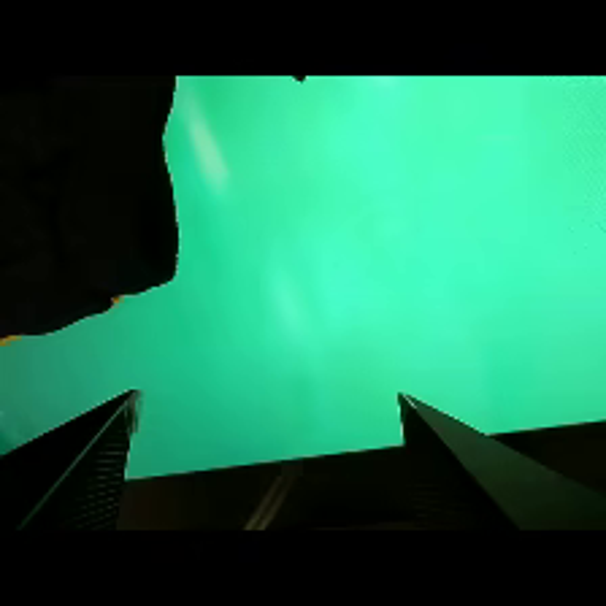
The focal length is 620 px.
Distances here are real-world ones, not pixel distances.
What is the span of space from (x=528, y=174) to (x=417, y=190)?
4.9 centimetres

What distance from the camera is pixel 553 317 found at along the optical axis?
28.8cm

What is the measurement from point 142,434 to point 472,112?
251 mm

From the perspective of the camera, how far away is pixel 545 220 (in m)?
0.28

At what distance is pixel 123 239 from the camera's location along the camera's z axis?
338 mm

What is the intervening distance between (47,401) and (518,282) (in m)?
0.28

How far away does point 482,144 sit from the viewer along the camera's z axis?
0.28 metres

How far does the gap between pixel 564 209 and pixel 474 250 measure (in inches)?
1.62

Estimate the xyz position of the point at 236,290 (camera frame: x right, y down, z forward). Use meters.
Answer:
(-0.014, -0.025, 0.339)

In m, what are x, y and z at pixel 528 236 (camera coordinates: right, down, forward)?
(0.122, -0.046, 0.286)

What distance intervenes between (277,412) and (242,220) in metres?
0.11

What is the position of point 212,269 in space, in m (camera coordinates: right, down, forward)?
(-0.028, -0.037, 0.341)

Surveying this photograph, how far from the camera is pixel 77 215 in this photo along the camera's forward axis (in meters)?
0.34

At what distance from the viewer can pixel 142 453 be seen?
37.7cm

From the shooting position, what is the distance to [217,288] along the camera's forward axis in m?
0.34

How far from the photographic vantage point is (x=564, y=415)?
29.4 centimetres

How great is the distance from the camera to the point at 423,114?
292 millimetres

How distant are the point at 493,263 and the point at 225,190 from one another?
14.1cm
